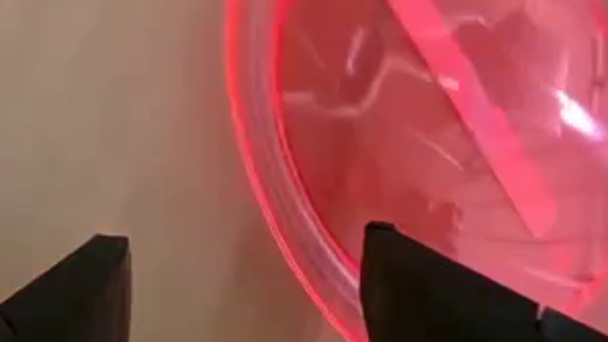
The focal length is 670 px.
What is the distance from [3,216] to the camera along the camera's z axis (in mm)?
113

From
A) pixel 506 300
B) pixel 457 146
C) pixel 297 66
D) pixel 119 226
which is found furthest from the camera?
pixel 457 146

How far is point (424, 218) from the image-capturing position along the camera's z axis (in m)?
0.163

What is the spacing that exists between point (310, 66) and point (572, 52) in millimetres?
87

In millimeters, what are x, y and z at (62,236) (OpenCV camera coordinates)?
(-45, 12, 118)

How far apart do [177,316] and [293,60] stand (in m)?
0.061

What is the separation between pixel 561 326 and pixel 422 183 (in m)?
0.090

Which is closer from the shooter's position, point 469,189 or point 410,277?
point 410,277

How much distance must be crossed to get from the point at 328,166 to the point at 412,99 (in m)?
0.030

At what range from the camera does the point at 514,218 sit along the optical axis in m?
0.178

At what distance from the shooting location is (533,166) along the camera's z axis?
7.25 inches

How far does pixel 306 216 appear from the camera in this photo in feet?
0.479

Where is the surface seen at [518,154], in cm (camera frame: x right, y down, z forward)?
(5.4, -0.5, 18.2)

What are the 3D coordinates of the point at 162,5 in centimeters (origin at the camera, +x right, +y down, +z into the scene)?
(-3.0, -3.5, 13.4)

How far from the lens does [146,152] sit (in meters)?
0.129

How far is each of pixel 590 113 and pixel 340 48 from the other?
8.3 centimetres

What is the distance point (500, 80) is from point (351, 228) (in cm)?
6.2

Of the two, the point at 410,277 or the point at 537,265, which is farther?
the point at 537,265

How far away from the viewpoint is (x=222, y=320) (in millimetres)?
134

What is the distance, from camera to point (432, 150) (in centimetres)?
16.7

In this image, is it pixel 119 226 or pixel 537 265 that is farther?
pixel 537 265

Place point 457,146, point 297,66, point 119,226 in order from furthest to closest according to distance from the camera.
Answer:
point 457,146, point 297,66, point 119,226

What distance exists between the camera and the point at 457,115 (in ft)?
0.565
